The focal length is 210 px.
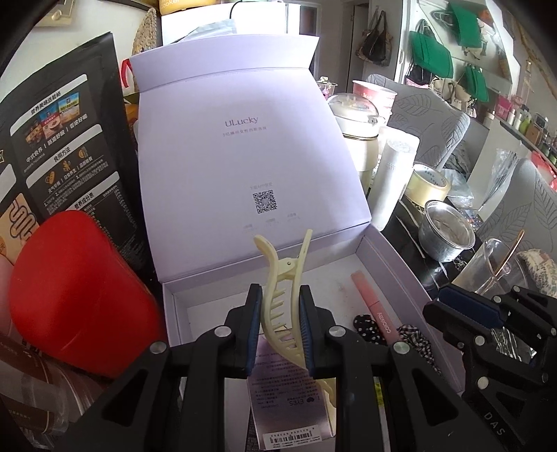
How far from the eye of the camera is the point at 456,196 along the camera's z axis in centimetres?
115.6

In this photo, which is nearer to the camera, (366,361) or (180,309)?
(366,361)

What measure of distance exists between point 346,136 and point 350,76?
9.385 ft

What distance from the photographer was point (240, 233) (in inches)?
7.24

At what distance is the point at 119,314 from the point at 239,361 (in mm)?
90

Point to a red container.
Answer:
(77, 296)

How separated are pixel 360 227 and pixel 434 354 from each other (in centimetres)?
16.2

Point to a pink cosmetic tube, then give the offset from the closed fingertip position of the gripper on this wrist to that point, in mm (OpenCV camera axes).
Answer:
(371, 306), offset (98, 39, 69)

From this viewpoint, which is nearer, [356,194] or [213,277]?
[213,277]

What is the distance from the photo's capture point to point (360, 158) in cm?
24.3

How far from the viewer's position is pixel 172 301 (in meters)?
0.171

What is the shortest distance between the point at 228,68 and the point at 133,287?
253 mm

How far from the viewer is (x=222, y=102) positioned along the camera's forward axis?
0.193m

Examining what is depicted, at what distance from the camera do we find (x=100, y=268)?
8.9cm

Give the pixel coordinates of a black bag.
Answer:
[59, 146]

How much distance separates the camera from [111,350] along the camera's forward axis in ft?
0.293

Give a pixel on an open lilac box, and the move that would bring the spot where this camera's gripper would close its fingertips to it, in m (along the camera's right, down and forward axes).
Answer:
[393, 257], offset (0.120, -0.012, 0.066)

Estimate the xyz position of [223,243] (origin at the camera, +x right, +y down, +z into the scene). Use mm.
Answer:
(-47, 7, 180)

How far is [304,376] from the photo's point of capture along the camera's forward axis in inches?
4.76

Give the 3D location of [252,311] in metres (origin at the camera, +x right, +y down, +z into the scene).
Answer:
(-0.012, 0.035, 0.093)

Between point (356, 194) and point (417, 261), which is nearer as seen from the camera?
point (356, 194)
